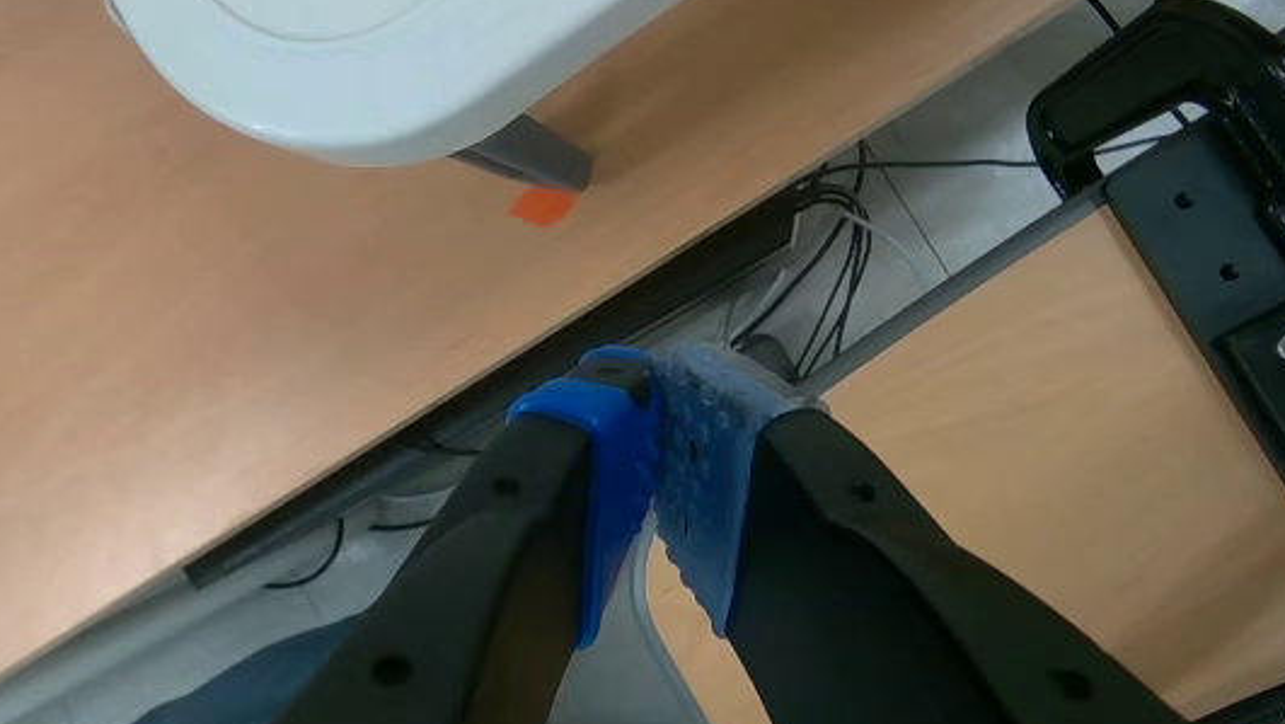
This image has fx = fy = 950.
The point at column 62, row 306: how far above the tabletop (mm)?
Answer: 0
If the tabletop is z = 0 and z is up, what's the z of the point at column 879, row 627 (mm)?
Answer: 314
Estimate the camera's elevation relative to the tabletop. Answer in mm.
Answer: 401
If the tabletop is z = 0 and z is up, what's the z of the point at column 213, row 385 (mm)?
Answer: 0
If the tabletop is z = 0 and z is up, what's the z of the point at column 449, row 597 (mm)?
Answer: 329
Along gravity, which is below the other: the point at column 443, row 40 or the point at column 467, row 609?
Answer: point at column 443, row 40
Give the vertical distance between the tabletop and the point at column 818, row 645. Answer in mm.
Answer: 304
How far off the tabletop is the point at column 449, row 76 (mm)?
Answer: 219
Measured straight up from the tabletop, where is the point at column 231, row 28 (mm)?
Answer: 224
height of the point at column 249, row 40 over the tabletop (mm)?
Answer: 224
